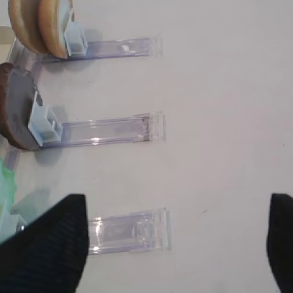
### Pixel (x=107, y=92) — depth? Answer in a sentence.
The distance between the lens and pixel (x=107, y=92) is 43.8 cm.

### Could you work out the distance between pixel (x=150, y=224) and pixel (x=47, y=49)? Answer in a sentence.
Pixel (x=150, y=224) and pixel (x=47, y=49) are 24.7 cm apart.

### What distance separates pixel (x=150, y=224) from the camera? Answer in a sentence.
Relative to the camera, pixel (x=150, y=224) sits at a depth of 33.3 cm.

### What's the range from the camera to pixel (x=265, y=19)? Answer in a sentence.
The depth of pixel (x=265, y=19) is 50.0 cm.

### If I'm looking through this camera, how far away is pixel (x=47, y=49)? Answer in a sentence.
The distance from the camera to pixel (x=47, y=49) is 43.4 cm.

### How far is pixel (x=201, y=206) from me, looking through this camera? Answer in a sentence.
The range from the camera to pixel (x=201, y=206) is 33.7 cm.

